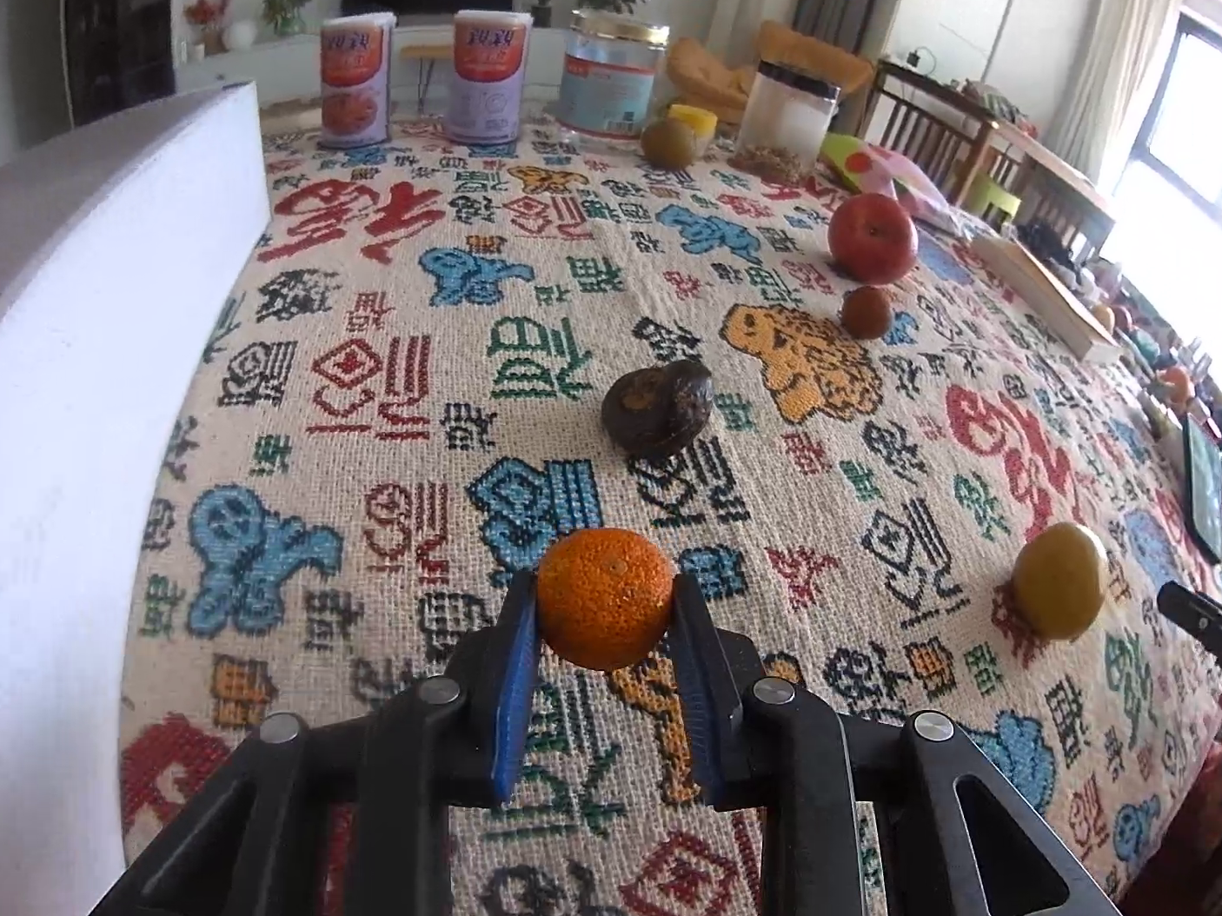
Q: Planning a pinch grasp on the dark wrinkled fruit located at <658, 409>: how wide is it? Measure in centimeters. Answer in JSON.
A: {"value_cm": 4.2}
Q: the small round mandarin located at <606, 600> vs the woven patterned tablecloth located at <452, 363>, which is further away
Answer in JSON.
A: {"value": "woven patterned tablecloth"}
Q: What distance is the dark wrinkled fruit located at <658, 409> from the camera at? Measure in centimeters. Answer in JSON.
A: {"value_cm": 18.5}
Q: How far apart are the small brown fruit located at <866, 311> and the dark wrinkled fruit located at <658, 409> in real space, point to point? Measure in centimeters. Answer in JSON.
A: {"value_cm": 17.6}
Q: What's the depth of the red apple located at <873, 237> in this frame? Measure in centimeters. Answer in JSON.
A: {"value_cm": 31.2}
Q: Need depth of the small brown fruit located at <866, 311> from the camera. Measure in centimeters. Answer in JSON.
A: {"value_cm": 27.7}
